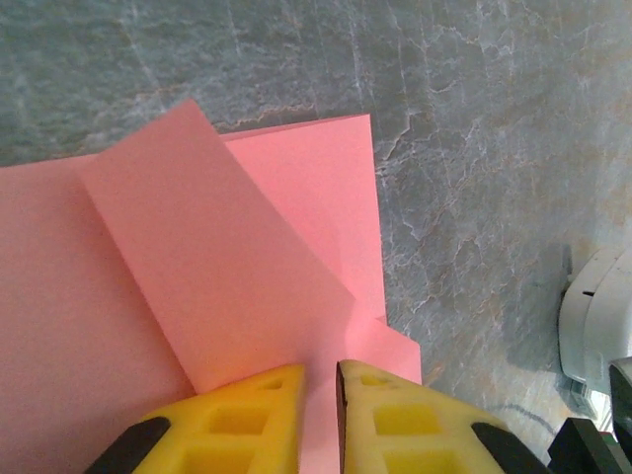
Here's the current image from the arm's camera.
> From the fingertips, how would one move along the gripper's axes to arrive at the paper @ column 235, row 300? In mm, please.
left: 16; up: 28; back: 7
